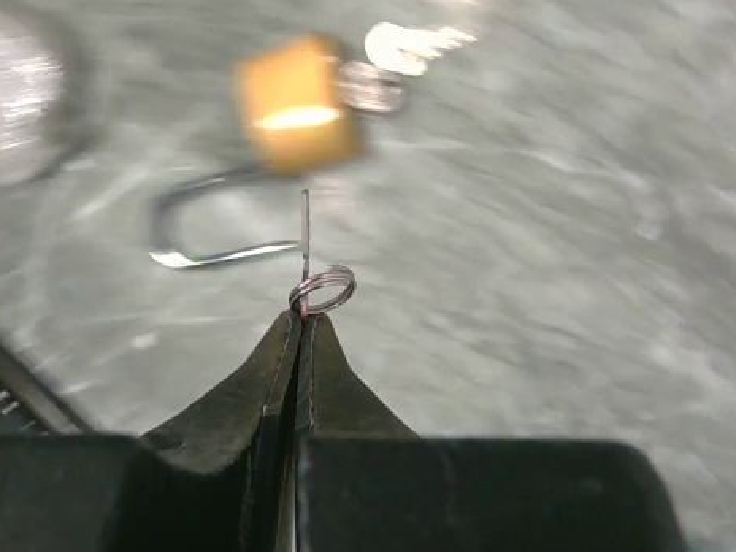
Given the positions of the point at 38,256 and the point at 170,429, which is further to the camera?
the point at 38,256

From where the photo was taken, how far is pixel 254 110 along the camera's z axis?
0.282 m

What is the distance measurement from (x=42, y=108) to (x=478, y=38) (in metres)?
0.230

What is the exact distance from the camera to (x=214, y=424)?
3.20 inches

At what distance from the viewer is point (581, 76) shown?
25.3cm

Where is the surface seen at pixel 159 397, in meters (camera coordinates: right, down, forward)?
(-0.121, 0.070, 0.356)

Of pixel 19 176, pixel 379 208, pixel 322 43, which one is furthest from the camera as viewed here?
pixel 19 176

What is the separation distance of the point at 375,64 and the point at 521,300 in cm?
12.3

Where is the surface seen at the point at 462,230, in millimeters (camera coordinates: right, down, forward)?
(42, -20, 281)

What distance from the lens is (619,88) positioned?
250mm

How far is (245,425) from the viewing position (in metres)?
0.081

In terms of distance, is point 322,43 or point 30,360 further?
point 30,360

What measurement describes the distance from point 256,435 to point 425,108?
221 millimetres

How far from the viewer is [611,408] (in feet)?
0.915

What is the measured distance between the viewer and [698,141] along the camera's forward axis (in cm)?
24.6

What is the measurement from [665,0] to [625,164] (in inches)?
2.46

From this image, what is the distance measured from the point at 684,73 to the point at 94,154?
0.288 metres

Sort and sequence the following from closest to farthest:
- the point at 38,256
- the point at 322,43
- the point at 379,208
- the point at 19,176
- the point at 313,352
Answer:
the point at 313,352, the point at 322,43, the point at 379,208, the point at 19,176, the point at 38,256

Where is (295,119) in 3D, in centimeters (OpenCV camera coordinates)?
(-3.3, -7.0, 27.6)

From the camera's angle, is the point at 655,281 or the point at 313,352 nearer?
the point at 313,352

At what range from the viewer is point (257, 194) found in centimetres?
30.9

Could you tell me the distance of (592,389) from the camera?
0.917 ft

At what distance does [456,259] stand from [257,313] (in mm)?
108
